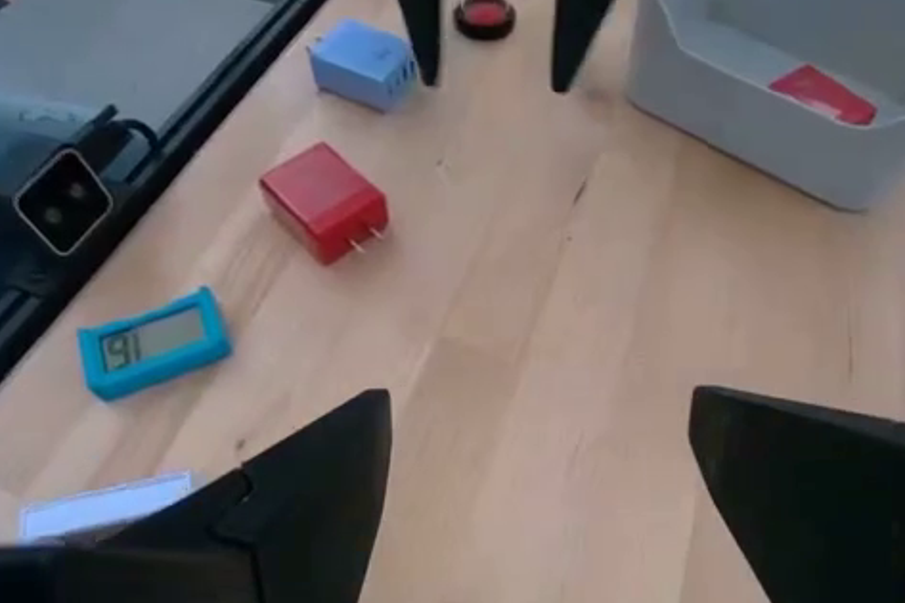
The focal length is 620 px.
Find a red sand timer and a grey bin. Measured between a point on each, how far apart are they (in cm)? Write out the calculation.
Red sand timer: at (483, 10), depth ~ 45.3 cm
Grey bin: at (900, 29), depth ~ 40.8 cm
Gap across the image ~ 27.9 cm
Depth gap = 45.3 - 40.8 = 4.5 cm
Total distance = sqrt(gap across the image**2 + depth gap**2) = sqrt(27.9**2 + 4.5**2) = 28.3 cm
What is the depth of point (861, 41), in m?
0.426
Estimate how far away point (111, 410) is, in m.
0.293
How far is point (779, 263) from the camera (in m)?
0.357
